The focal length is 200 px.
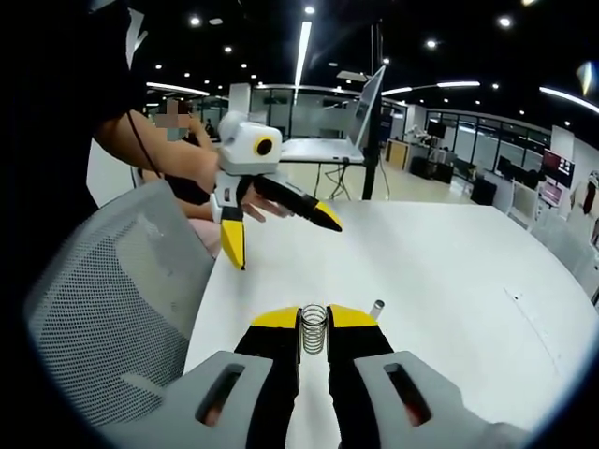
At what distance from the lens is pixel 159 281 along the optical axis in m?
0.195

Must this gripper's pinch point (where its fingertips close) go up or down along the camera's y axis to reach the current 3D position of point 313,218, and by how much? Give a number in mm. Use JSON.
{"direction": "up", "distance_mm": 65}

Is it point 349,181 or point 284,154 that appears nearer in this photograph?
point 284,154

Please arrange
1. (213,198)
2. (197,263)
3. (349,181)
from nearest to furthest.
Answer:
1. (213,198)
2. (197,263)
3. (349,181)

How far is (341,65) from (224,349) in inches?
218.30

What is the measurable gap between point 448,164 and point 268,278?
580.3 centimetres

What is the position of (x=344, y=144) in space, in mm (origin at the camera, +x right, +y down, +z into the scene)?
(123, -252, 611)

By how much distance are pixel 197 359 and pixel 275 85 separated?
631.7 cm

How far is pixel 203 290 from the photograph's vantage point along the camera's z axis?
0.888 ft

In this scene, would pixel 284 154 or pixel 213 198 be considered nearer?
pixel 213 198

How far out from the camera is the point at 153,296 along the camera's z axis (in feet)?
0.579

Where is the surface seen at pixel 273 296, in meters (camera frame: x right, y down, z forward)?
(-0.049, 0.109, 0.270)

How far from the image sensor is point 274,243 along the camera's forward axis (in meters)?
0.388

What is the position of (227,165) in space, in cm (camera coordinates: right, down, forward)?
(-9.7, -6.8, 22.2)

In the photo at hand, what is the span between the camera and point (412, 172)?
459.9 cm

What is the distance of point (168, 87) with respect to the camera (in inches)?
141.14

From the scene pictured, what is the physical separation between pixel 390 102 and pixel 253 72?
4.284 m

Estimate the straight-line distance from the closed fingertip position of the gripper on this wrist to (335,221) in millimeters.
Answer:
160

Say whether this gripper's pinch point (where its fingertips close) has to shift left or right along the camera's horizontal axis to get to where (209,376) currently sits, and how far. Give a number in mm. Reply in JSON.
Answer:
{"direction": "left", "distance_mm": 36}

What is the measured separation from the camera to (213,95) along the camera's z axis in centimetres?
467.7

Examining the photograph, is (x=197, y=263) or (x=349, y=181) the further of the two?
(x=349, y=181)

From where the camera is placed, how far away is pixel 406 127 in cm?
532.0

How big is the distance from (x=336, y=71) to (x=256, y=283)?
572.6 cm

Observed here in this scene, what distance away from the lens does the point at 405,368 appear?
45 mm

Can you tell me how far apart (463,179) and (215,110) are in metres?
7.334

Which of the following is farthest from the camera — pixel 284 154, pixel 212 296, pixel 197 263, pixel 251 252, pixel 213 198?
pixel 284 154

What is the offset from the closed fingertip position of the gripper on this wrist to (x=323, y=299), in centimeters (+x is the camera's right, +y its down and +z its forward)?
(1.9, 5.2, 14.3)
